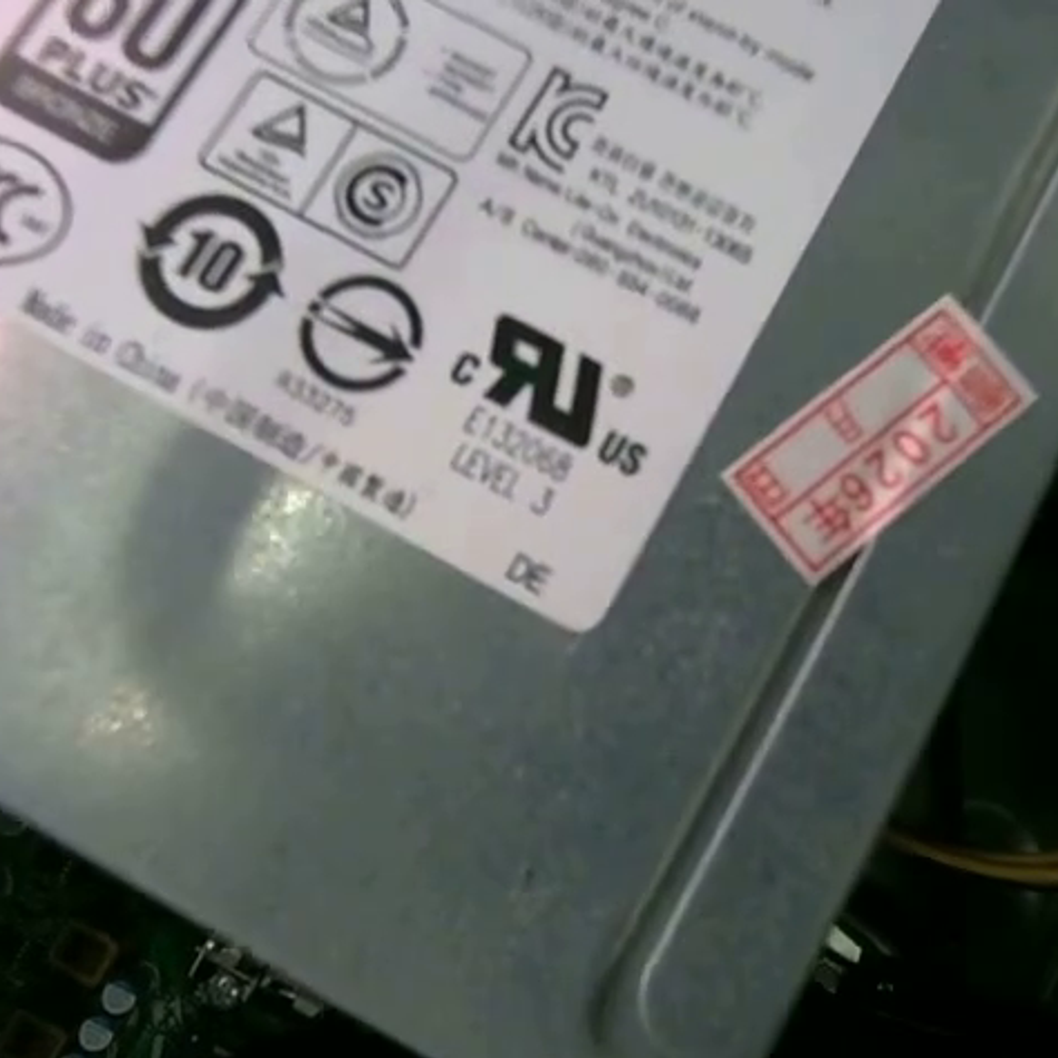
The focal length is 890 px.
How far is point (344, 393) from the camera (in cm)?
4.3
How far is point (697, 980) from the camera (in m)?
0.040
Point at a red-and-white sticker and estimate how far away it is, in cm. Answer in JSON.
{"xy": [849, 463], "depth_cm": 4.3}
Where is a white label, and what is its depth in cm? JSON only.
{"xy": [454, 255], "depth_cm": 4.4}
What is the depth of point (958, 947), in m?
0.187
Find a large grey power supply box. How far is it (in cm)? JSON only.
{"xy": [344, 340], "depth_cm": 4.3}
